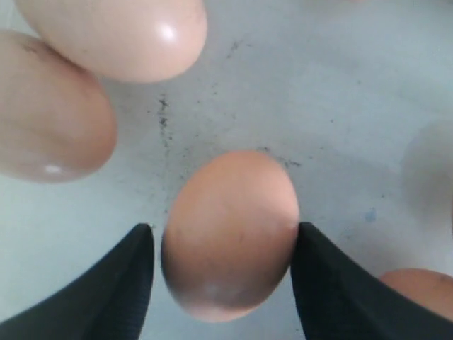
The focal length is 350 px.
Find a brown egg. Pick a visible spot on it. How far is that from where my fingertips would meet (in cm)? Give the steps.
Where the fingertips would meet: pixel (223, 248), depth ≈ 12.0 cm
Brown egg: pixel (230, 235), depth ≈ 10.1 cm
Ahead = object depth - fingertip depth = 10.1 - 12.0 = -1.9 cm
Right of the fingertips ≈ 0.2 cm
Down from the fingertips ≈ -0.9 cm
Total distance = √(ahead² + right² + down²) = √((-1.9)² + 0.2² + (-0.9)²) = 2.1 cm
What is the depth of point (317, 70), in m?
0.125
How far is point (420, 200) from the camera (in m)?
0.131
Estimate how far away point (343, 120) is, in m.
0.128
